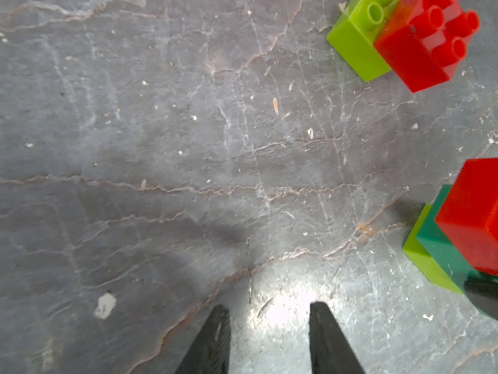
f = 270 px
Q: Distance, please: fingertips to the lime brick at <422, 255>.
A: 9.0 centimetres
